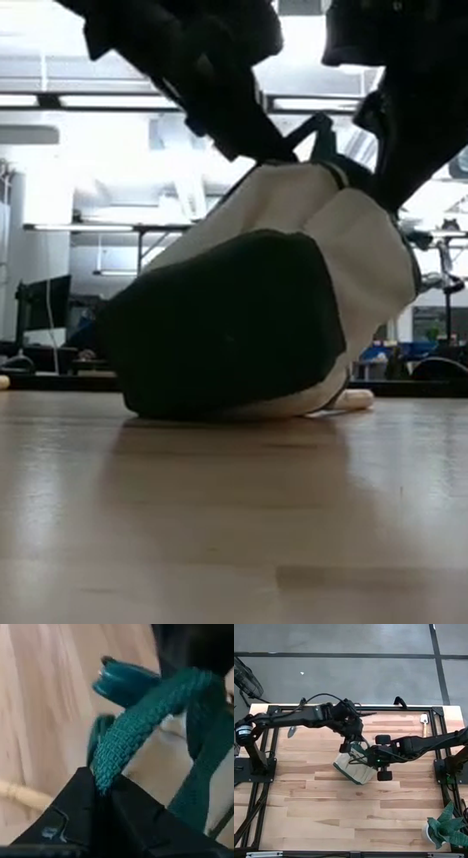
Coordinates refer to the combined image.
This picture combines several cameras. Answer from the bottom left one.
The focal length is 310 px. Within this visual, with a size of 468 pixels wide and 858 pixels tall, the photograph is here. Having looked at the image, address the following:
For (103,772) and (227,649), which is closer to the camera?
(103,772)

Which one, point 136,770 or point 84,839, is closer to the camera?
point 84,839

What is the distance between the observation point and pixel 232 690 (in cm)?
37.5

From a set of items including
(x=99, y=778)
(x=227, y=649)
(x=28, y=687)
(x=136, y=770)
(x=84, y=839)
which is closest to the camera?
(x=84, y=839)

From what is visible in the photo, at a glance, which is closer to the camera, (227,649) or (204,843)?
(204,843)

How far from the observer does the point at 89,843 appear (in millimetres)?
61

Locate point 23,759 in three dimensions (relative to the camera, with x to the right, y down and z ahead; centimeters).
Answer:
(-9.8, 1.9, 31.6)

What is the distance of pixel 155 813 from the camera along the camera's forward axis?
0.246ft

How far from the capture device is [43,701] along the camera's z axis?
0.348 meters

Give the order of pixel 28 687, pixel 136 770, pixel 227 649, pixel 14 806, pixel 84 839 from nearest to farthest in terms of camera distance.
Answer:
pixel 84 839 < pixel 227 649 < pixel 14 806 < pixel 136 770 < pixel 28 687

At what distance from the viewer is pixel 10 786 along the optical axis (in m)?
0.302

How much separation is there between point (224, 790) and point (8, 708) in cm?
24.3

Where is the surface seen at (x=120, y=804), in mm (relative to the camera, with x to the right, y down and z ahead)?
(1, 16, 79)

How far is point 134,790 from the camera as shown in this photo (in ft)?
0.292

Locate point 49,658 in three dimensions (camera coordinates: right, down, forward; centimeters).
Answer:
(-8.3, -10.2, 37.5)

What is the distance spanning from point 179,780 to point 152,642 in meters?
0.179

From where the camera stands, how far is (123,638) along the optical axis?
1.302 feet

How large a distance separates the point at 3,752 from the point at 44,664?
0.123m

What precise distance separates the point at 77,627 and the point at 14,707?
140 mm

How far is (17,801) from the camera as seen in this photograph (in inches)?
11.70

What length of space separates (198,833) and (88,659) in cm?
33.7

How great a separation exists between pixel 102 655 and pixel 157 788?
6.88 inches

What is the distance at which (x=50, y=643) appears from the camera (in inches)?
15.15
